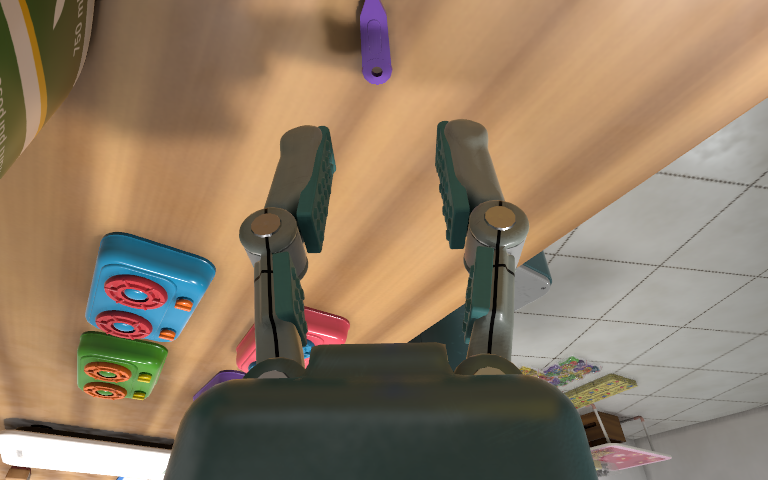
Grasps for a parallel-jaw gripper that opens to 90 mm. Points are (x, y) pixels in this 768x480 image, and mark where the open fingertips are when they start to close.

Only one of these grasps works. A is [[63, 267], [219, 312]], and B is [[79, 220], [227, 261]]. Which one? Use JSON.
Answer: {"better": "A", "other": "slips"}

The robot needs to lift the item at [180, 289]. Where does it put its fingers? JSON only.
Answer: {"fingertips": [[74, 269], [212, 308]]}

